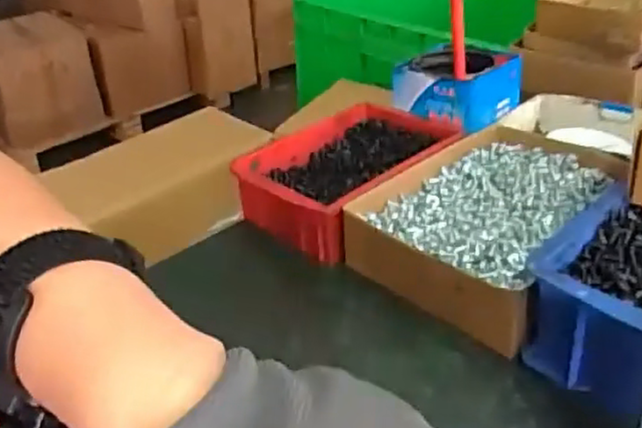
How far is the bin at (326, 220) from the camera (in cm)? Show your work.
Edge pixels: (244, 217), (459, 129)
Real size ≈ 22.3 cm
Size in pixels = √((459 − 244)² + (217 − 129)²) = 232 px
Focal length ≈ 680 px
Depth = focal length × real size / size in pixels = 680 × 22.3 / 232 = 65.4 cm
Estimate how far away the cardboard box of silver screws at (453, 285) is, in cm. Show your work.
Edge pixels: (610, 154), (497, 354)
Real size ≈ 18.8 cm
Size in pixels = √((610 − 497)² + (354 − 154)²) = 230 px
Depth = focal length × real size / size in pixels = 680 × 18.8 / 230 = 55.6 cm
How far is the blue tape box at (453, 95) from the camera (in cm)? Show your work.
Edge pixels: (392, 89), (521, 91)
Real size ≈ 13.1 cm
Size in pixels = √((521 − 392)² + (91 − 89)²) = 129 px
Depth = focal length × real size / size in pixels = 680 × 13.1 / 129 = 69.1 cm
